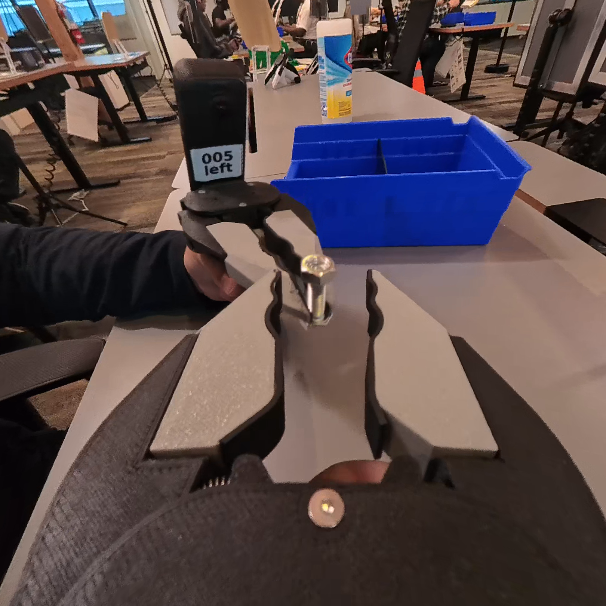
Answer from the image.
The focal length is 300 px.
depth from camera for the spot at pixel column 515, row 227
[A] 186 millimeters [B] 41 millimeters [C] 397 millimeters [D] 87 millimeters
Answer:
[C] 397 millimeters
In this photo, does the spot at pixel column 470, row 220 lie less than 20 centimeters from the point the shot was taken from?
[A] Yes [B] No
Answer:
[B] No
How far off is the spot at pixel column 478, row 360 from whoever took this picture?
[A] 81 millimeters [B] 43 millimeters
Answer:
[A] 81 millimeters
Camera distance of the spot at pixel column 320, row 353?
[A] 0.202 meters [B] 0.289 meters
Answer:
[B] 0.289 meters
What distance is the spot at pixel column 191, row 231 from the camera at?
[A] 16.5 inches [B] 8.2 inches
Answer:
[B] 8.2 inches
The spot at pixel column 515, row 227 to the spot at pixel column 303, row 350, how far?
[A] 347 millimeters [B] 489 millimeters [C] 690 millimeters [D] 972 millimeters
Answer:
[A] 347 millimeters
